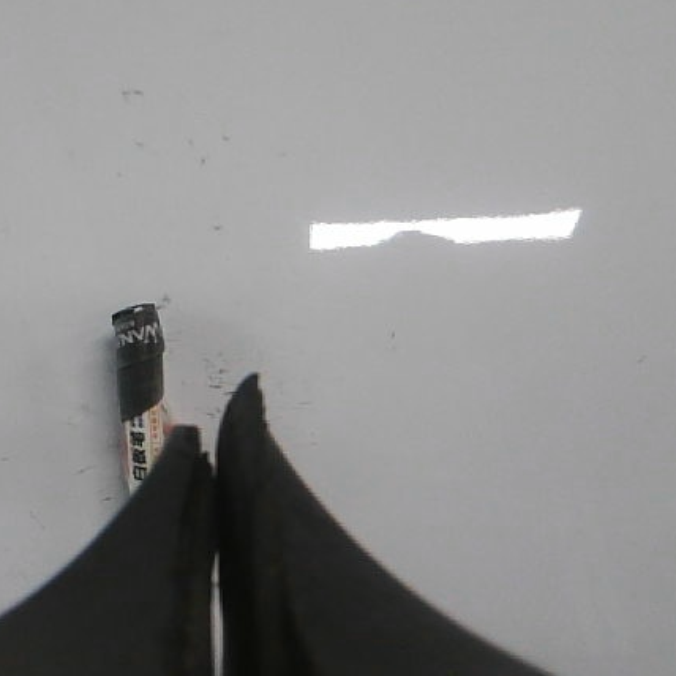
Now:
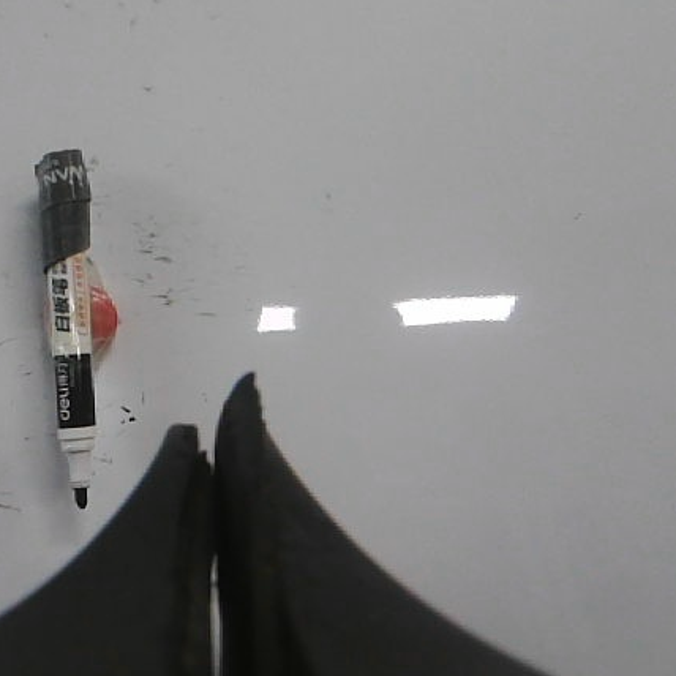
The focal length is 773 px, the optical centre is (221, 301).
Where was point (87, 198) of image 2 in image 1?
[161, 350]
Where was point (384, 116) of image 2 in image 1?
[451, 255]
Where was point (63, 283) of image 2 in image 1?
[141, 436]
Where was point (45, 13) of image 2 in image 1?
[118, 152]
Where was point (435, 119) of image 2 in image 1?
[502, 258]
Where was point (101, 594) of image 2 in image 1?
on the gripper
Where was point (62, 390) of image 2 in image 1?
hidden
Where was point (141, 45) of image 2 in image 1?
[211, 183]
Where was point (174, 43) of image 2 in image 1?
[243, 182]
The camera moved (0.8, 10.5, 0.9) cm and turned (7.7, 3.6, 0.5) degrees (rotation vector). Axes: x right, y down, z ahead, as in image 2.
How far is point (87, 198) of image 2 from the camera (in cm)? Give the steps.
In image 1: (161, 350)
Lens distortion: small
Corrected for the turn = (161, 350) rotated by (-7.7, -3.6, -0.5) degrees = (111, 457)
Shift in y = 457 − 198 = 259 px
Pixels from centre = 457 − 301 = 156 px
Depth = (focal length × move down − pixels from centre × move ahead) / shift = (773 × 10.5 − 156 × 0.9) / 259 = (8116.5 − 140.4) / 259 = 7976.1 / 259 = 30.8 cm
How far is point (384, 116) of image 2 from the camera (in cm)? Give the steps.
In image 1: (451, 255)
Lens distortion: small
Corrected for the turn = (451, 255) rotated by (-7.7, -3.6, -0.5) degrees = (399, 357)
Shift in y = 357 − 116 = 241 px
Pixels from centre = 357 − 301 = 56 px
Depth = (focal length × move down − pixels from centre × move ahead) / shift = (773 × 10.5 − 56 × 0.9) / 241 = (8116.5 − 50.4) / 241 = 8066.1 / 241 = 33.5 cm
